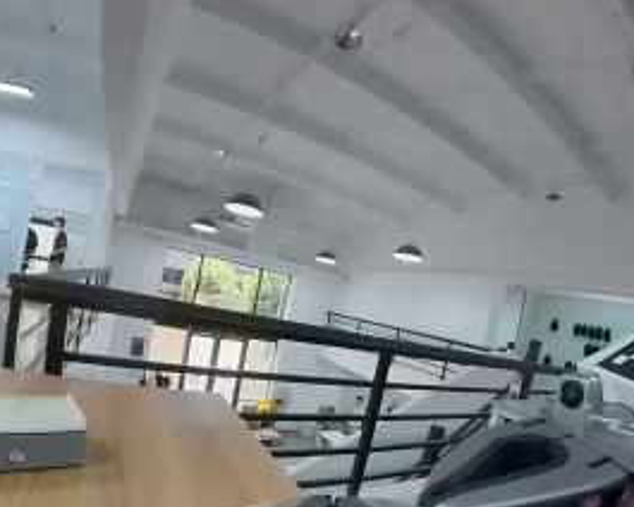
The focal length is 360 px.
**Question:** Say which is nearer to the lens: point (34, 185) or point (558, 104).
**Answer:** Point (558, 104)

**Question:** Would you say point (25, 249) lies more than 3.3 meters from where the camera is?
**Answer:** Yes

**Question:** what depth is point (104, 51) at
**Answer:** 1.71 meters

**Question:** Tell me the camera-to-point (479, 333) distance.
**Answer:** 5.67 meters

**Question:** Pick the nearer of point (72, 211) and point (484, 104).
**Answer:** Point (484, 104)

